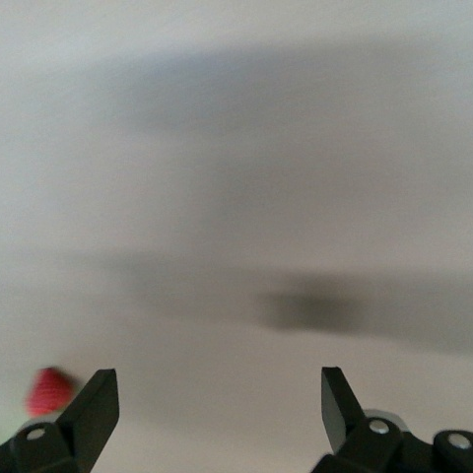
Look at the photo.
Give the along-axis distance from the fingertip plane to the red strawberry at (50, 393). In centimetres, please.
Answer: 11.6
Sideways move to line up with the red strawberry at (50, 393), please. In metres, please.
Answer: left by 0.135
